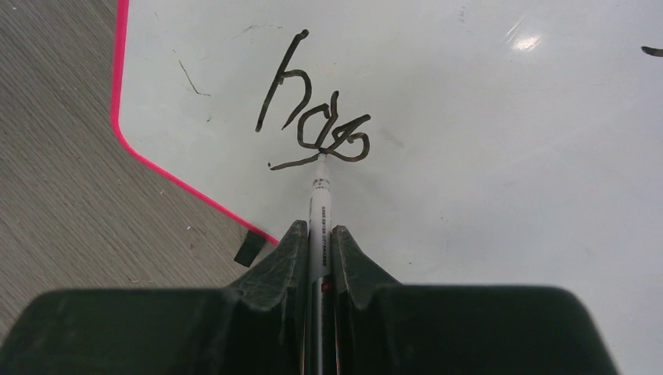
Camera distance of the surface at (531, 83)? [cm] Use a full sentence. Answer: From where the picture was taken, the surface at (531, 83) is about 13.9 centimetres away.
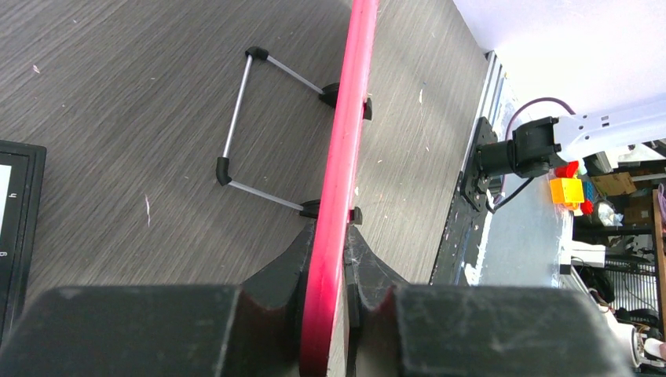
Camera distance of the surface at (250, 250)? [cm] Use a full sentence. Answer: From where the picture was taken, the surface at (250, 250) is about 32.9 centimetres away.
